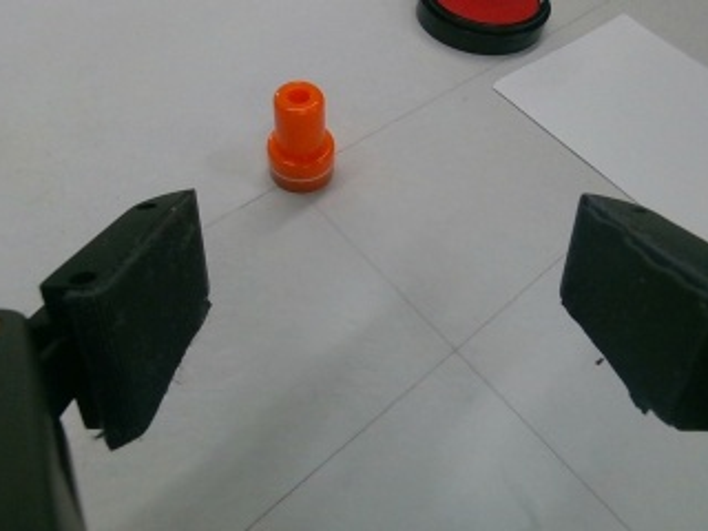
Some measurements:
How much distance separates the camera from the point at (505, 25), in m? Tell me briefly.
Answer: The depth of the point at (505, 25) is 0.234 metres.
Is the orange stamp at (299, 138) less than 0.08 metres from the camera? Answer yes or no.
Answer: No
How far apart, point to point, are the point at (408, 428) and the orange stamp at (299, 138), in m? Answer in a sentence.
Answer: Measured in 3D, the distance from the point at (408, 428) to the orange stamp at (299, 138) is 0.104 metres.
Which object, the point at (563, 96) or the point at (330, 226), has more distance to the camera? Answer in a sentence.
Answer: Out of the point at (563, 96) and the point at (330, 226), the one further from the camera is the point at (563, 96).
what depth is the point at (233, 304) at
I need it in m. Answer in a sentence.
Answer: Looking through the camera, the point at (233, 304) is about 0.161 metres away.
